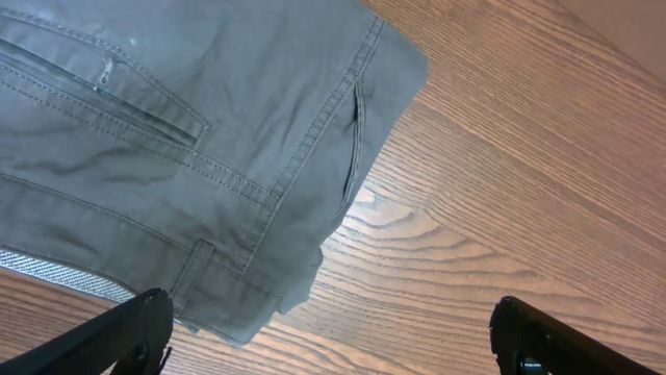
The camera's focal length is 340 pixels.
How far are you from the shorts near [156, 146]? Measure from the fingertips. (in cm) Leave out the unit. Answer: 17
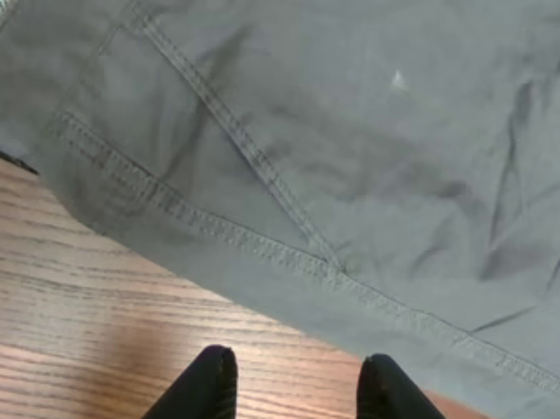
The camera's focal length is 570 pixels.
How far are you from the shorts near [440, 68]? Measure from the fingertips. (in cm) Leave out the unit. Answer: 19
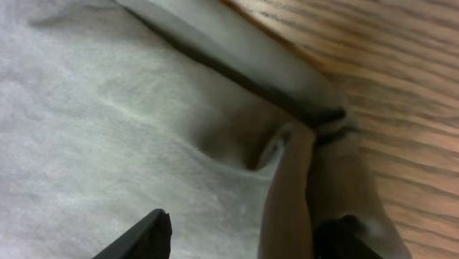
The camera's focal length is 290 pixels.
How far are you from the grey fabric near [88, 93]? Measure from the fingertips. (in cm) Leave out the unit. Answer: 8
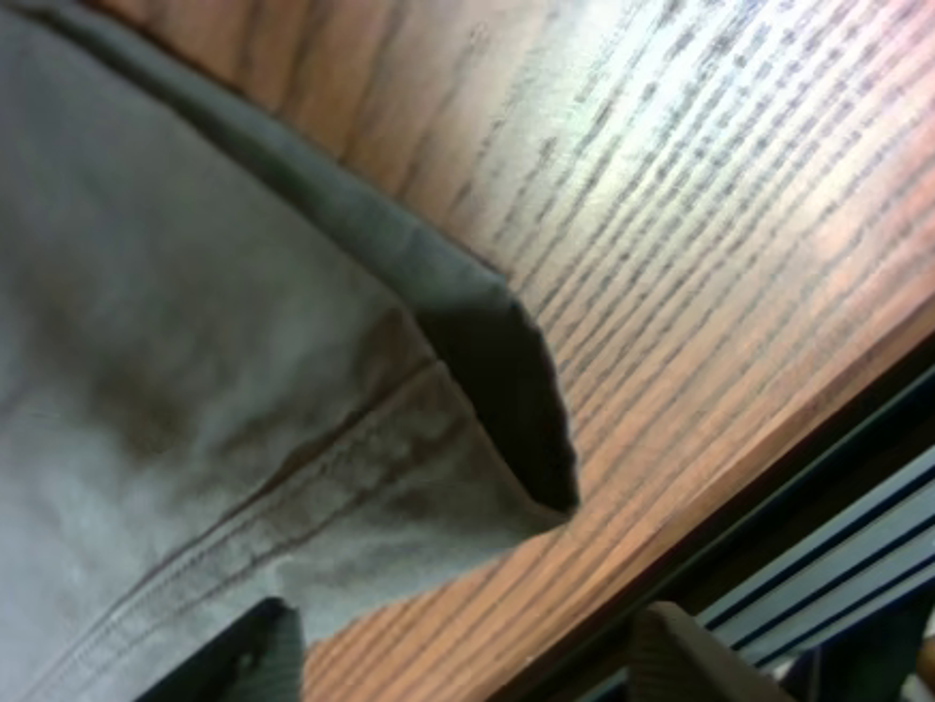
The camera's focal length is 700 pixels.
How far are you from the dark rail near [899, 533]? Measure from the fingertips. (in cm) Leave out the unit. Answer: 13
